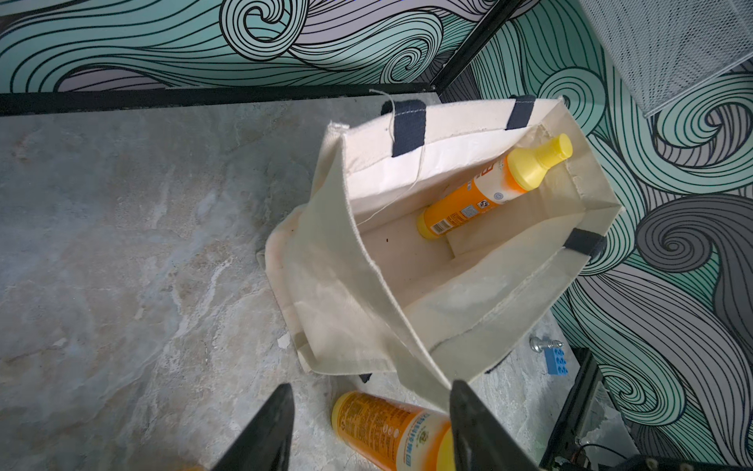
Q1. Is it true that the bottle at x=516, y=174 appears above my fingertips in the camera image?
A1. yes

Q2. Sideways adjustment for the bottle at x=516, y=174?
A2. right by 17.7 centimetres

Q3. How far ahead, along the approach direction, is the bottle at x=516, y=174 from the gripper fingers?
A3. 25.9 centimetres

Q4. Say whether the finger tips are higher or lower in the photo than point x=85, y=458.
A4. higher

